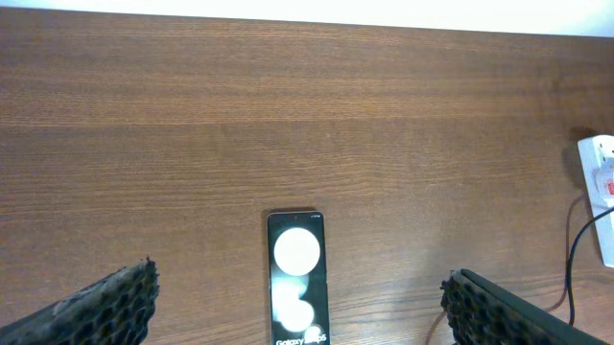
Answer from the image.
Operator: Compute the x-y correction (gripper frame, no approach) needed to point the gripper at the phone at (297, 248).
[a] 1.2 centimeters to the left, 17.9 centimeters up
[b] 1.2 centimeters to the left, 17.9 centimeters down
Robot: [b]
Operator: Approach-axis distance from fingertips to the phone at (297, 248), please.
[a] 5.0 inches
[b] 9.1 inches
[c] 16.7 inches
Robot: [b]
